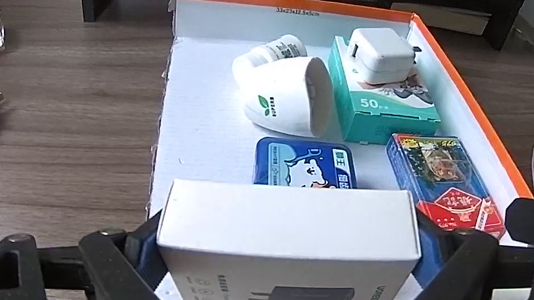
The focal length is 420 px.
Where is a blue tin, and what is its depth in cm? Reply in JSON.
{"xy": [305, 163], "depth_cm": 23.8}
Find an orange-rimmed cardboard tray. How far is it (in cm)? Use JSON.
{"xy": [201, 124], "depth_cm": 29.3}
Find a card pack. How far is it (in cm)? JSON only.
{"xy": [438, 174], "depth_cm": 26.8}
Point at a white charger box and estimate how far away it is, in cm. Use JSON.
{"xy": [291, 253], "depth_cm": 10.5}
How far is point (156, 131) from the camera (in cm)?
28.1
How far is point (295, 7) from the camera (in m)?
0.37
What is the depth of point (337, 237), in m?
0.11
